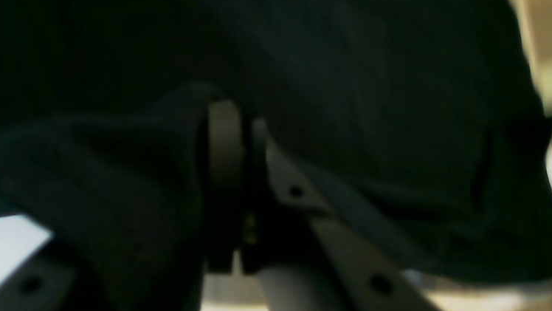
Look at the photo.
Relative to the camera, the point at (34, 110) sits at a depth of 0.140 m.
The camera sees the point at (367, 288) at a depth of 0.067 m.
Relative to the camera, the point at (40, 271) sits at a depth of 0.065 m.
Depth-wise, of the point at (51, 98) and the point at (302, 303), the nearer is the point at (302, 303).
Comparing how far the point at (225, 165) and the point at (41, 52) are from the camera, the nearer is the point at (225, 165).
